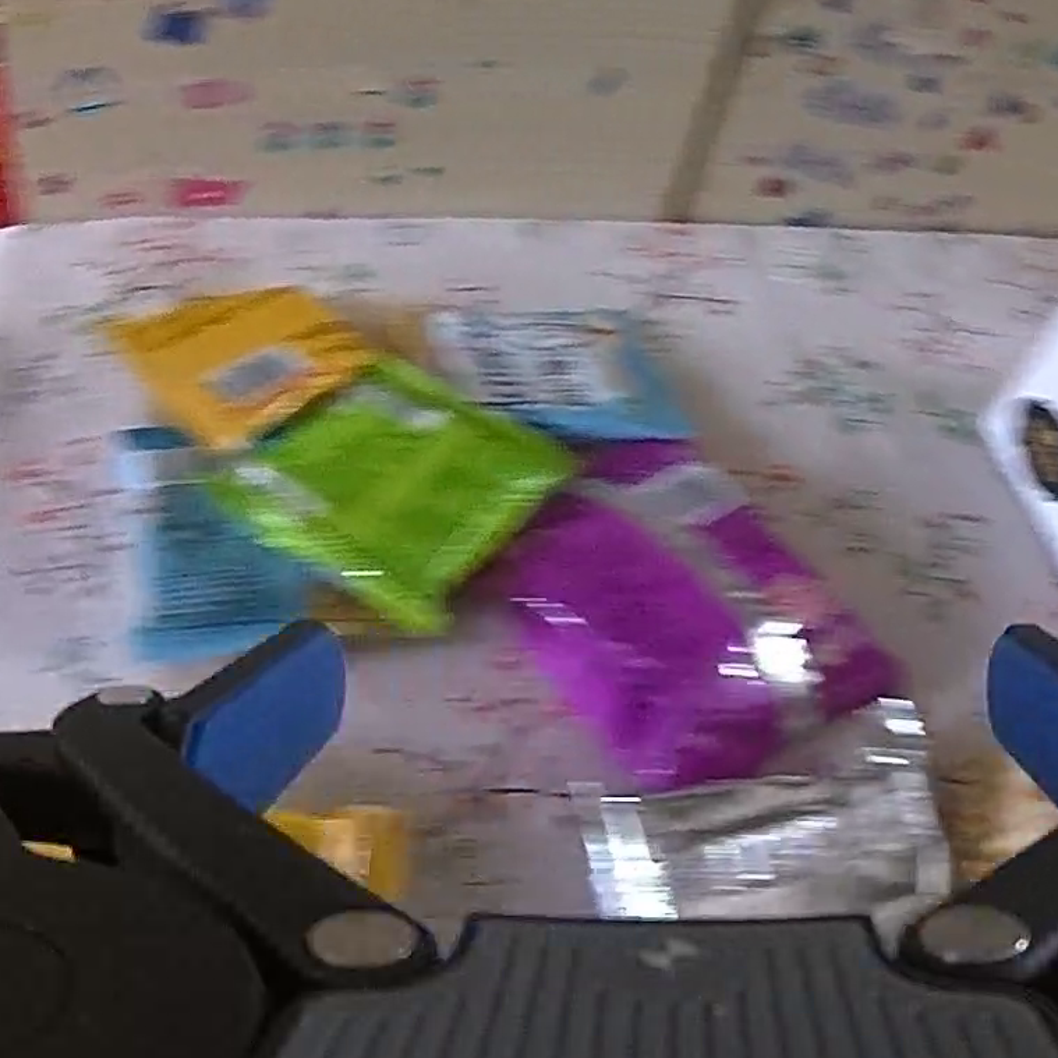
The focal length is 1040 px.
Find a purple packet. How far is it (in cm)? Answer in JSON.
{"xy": [680, 639], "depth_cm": 25.8}
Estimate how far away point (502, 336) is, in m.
0.349
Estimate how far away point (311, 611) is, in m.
0.252
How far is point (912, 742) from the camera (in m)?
0.260
